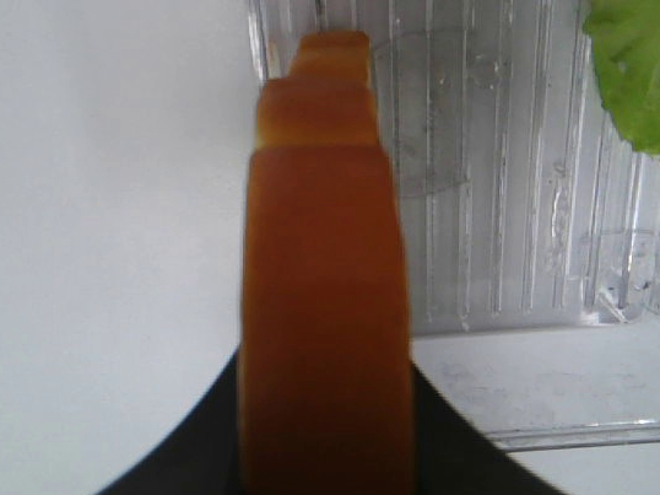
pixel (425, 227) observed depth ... 8.1in
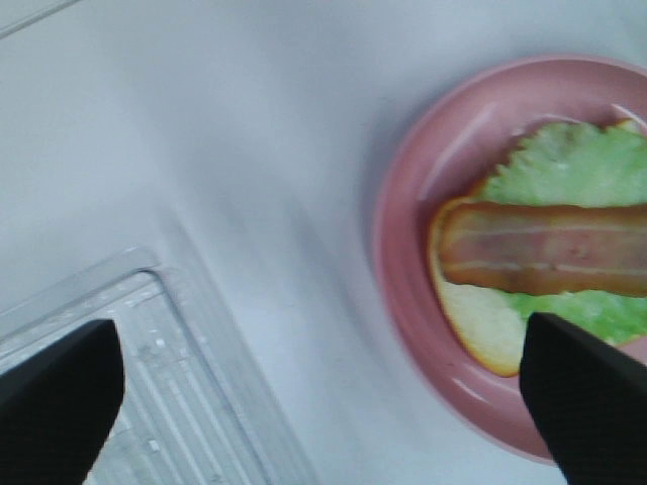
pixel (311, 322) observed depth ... 11.3in
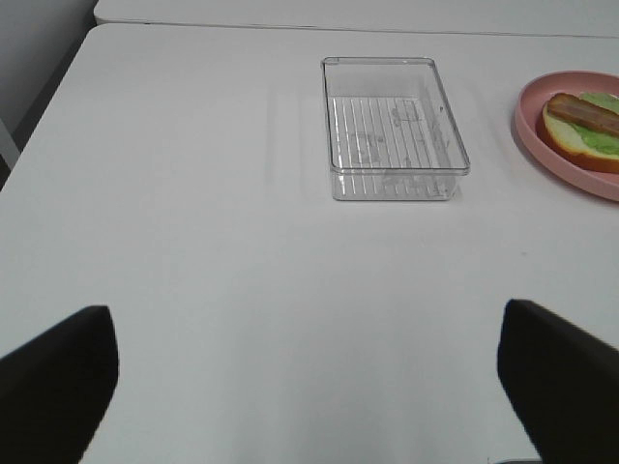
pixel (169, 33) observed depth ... 26.8in
